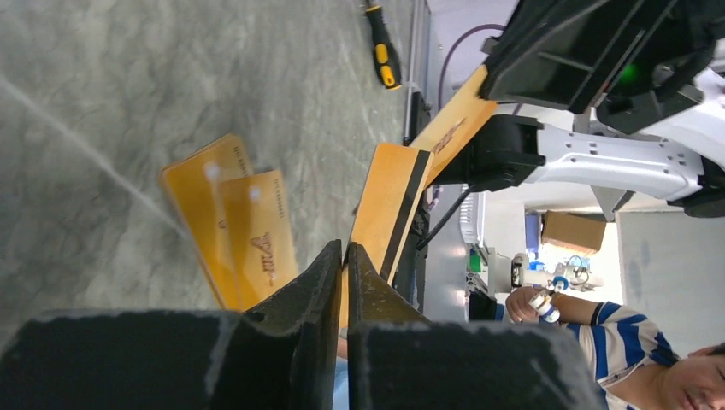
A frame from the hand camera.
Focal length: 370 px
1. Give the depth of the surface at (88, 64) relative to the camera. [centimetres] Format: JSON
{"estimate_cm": 13.8}
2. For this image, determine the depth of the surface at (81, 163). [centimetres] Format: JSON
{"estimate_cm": 13.5}
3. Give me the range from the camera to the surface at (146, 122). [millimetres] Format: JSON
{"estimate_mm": 158}
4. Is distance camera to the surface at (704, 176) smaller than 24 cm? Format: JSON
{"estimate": false}
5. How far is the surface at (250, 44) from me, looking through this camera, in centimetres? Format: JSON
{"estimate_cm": 22.0}
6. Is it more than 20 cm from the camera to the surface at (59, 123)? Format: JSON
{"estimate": false}
